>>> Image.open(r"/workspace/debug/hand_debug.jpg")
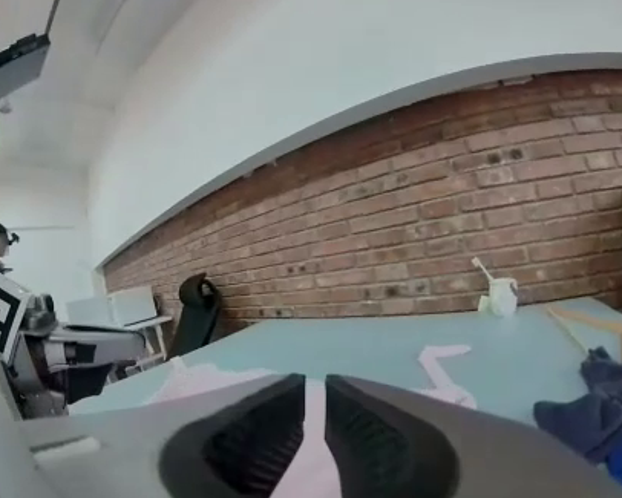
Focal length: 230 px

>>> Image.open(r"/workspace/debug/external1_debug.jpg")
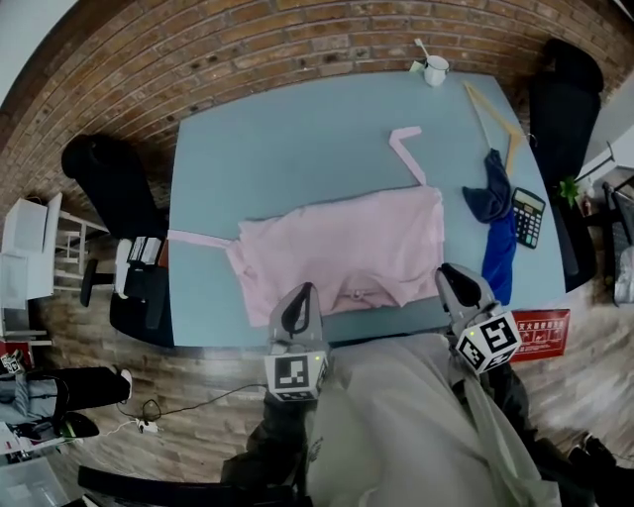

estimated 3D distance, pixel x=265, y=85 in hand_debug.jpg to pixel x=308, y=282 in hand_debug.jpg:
80 cm
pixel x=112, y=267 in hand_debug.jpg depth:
251 cm
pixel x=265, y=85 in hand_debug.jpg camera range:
80 cm
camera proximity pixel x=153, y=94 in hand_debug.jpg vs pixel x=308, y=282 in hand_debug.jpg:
Pixel x=308, y=282 in hand_debug.jpg
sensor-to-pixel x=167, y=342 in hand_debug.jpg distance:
158 cm
